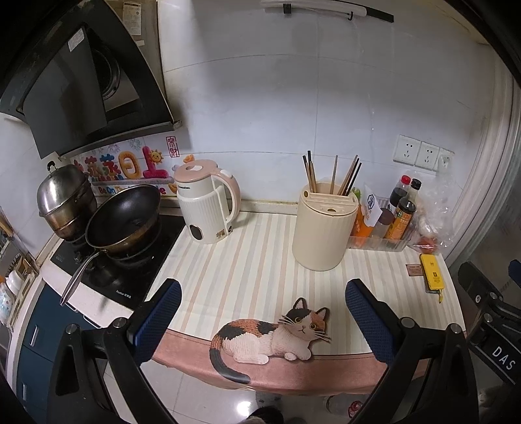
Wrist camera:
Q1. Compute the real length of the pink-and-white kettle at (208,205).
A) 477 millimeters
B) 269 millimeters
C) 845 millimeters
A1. B)

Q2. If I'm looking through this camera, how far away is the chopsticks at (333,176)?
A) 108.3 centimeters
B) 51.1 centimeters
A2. B)

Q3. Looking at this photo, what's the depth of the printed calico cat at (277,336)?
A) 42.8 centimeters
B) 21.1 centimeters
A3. A)

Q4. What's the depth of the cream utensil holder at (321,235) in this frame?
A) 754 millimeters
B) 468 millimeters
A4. B)

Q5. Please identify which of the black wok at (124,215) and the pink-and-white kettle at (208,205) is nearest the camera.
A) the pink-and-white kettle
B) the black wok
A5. A)

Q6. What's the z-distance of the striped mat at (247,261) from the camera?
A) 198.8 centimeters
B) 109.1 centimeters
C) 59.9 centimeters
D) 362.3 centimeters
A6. C)

